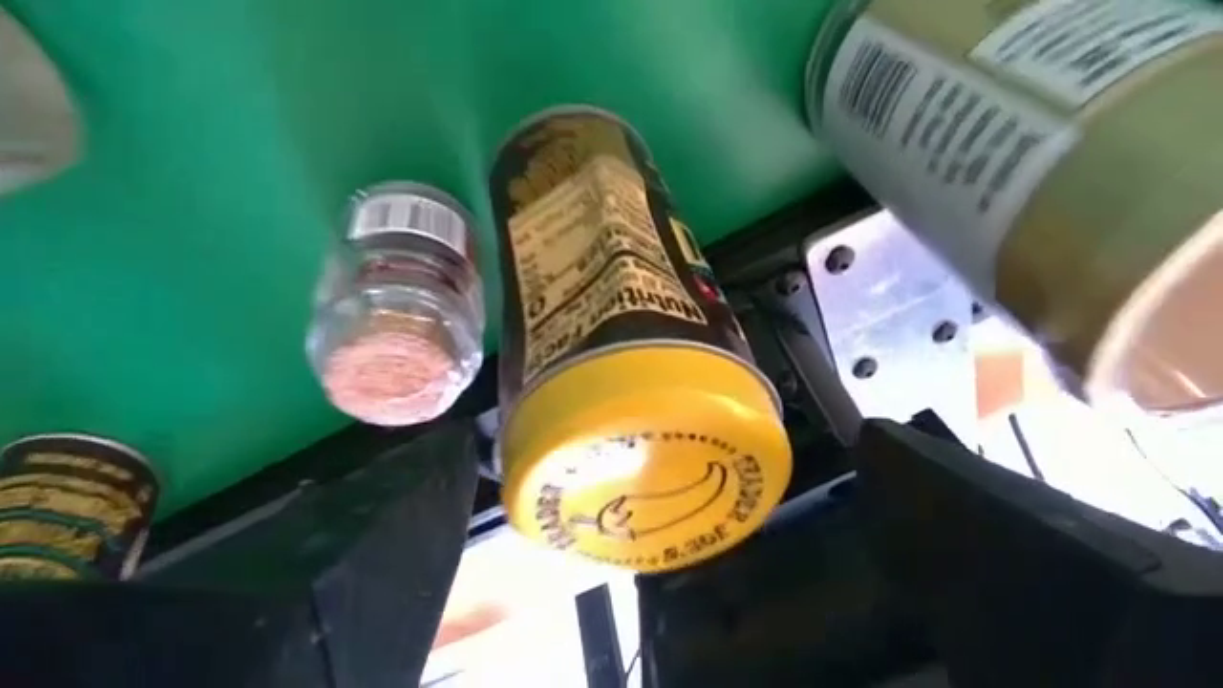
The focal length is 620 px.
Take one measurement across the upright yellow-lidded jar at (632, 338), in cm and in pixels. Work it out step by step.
True span ≈ 4.4 cm
Opposite edges: (501, 343), (743, 334)
Span in pixels = √((743 - 501)² + (343 - 334)²) = 242 px
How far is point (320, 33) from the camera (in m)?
0.143
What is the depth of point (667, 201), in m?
0.141
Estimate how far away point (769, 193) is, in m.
0.190
